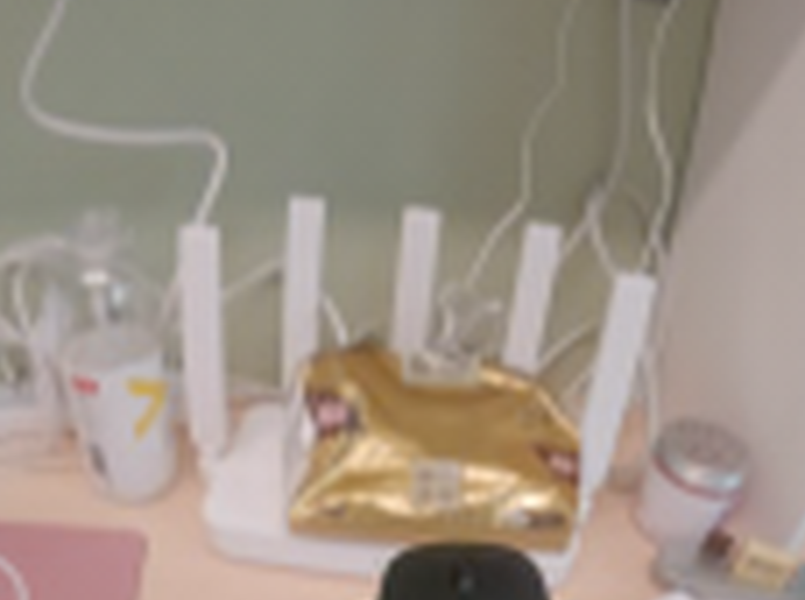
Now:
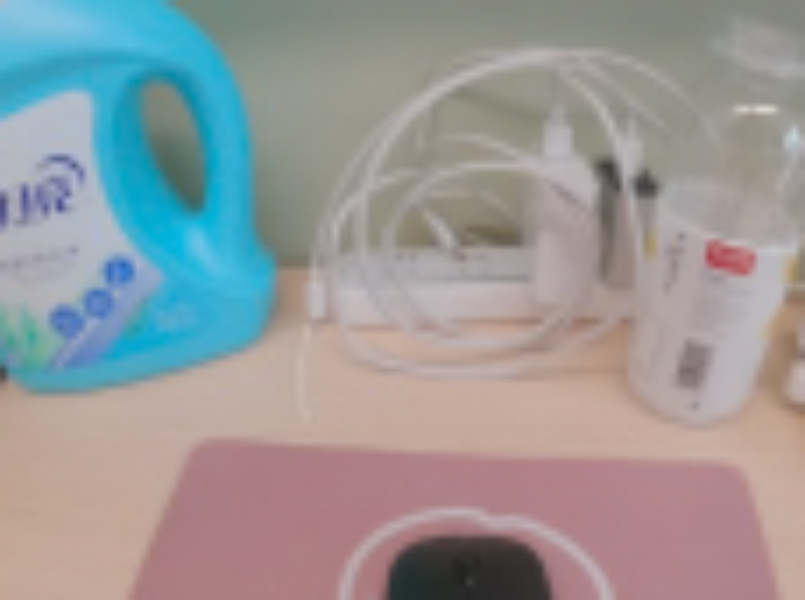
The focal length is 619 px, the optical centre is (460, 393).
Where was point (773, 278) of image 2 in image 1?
[120, 395]
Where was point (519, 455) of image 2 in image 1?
[10, 521]
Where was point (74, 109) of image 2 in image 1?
out of view
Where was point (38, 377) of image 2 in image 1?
out of view
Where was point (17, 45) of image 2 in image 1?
out of view
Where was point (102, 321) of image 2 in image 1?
out of view
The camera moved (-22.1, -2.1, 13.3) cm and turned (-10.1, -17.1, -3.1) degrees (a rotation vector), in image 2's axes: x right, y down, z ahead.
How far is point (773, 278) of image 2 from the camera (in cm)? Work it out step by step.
Match in image 1: (120, 395)
Lens distortion: too large to triangulate
Depth ≈ 22.6 cm
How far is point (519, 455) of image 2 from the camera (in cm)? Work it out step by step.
Match in image 1: (10, 521)
Lens distortion: too large to triangulate
Depth ≈ 27.7 cm
